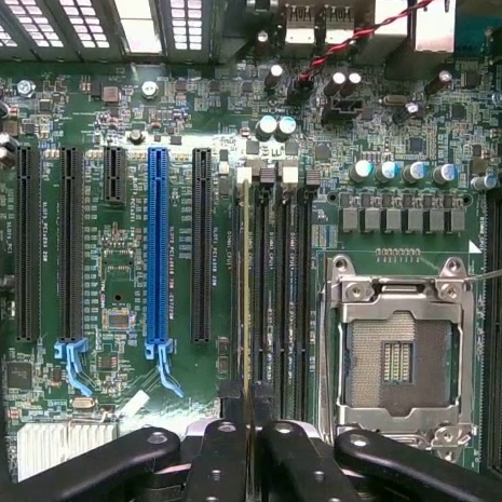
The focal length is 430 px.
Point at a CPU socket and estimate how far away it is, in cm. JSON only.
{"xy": [404, 328], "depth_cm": 20.4}
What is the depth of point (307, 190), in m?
0.191
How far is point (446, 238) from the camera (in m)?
0.207
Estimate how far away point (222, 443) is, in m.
0.101
